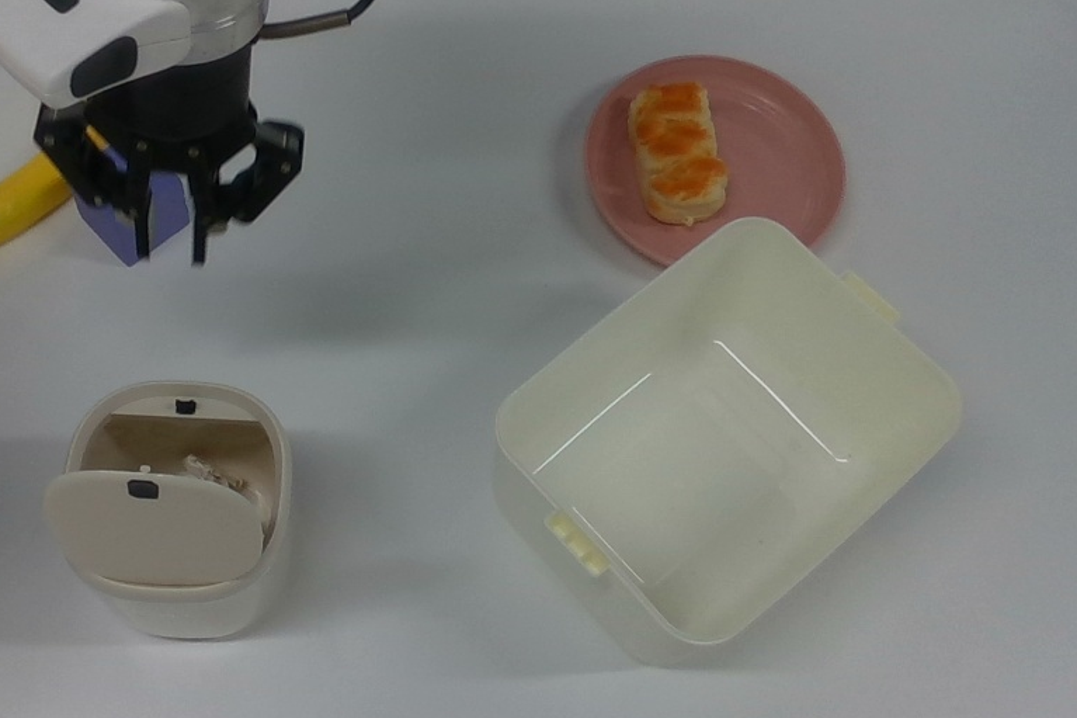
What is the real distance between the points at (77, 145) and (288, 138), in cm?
10.7
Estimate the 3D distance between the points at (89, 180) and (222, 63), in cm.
12.9
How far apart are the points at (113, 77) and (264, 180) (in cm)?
14.1
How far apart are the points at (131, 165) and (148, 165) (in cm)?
0.9
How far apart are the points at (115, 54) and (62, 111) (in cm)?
12.9
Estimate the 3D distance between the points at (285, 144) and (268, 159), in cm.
1.4
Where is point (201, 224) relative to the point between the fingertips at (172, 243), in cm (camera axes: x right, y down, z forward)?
2.2, -0.8, -3.3
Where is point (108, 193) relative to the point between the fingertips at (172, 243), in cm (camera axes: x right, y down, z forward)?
-2.6, -2.4, -4.6
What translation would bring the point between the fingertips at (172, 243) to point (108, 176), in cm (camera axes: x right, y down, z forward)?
-2.6, -3.2, -4.8
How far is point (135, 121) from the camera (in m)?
0.583
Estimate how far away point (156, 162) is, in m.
0.643
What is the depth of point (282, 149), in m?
0.640
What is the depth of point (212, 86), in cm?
57.0
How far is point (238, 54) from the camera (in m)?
0.569
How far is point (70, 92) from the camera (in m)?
0.511
